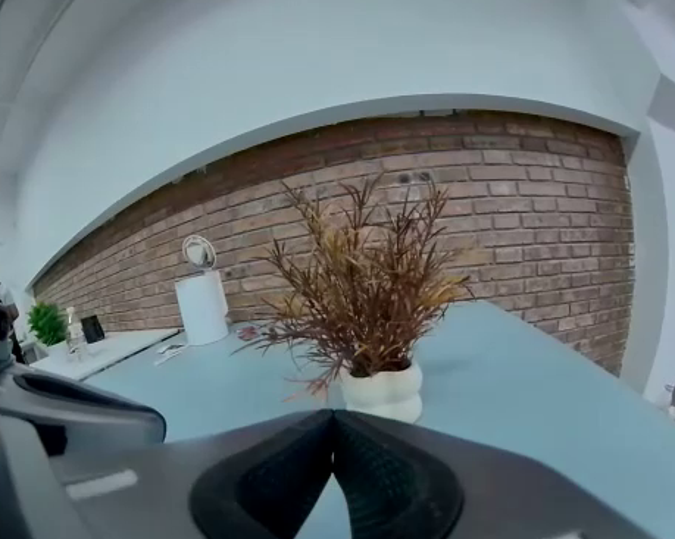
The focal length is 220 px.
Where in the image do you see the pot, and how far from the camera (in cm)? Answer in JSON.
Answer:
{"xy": [383, 391], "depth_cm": 19.9}

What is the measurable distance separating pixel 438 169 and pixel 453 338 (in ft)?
1.83

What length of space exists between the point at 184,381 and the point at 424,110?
3.411 ft

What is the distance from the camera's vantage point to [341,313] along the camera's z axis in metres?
0.19

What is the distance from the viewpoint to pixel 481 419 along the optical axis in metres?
0.19

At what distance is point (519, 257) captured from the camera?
657mm

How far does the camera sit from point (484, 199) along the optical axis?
2.198 feet

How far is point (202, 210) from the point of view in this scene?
84.0 centimetres

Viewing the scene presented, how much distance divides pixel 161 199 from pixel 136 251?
32.5 cm

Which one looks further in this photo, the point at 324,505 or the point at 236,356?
the point at 236,356

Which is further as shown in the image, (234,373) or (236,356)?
(236,356)

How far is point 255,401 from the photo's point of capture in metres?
0.29

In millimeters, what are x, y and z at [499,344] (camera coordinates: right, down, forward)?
(312, 134, 354)

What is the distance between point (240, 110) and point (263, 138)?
0.13 m

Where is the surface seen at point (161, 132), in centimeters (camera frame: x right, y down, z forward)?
(-71.2, -59.0, 71.2)

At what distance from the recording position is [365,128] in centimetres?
71.9

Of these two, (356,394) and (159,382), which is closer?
(356,394)

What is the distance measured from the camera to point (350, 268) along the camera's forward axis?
17.7 cm
